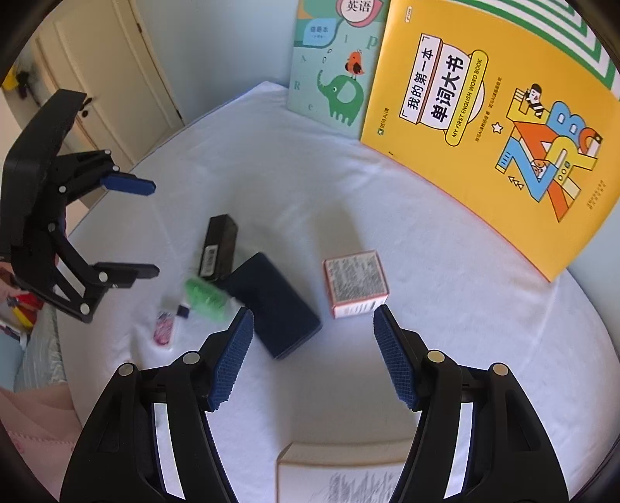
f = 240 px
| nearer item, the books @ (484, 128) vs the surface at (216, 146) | the books @ (484, 128) |
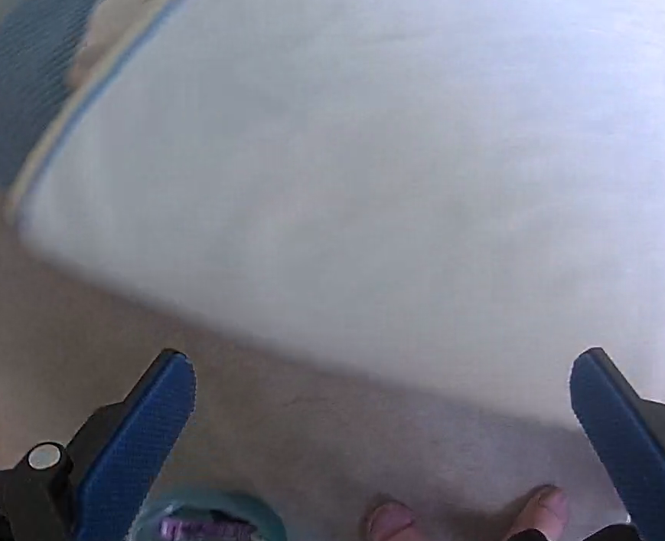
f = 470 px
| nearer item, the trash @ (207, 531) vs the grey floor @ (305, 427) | the trash |
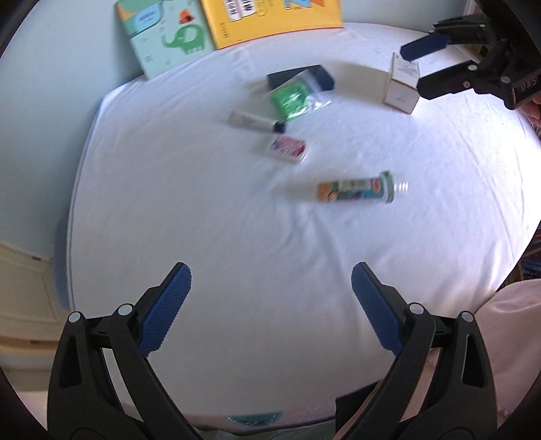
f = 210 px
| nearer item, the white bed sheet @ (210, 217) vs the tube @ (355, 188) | the tube |
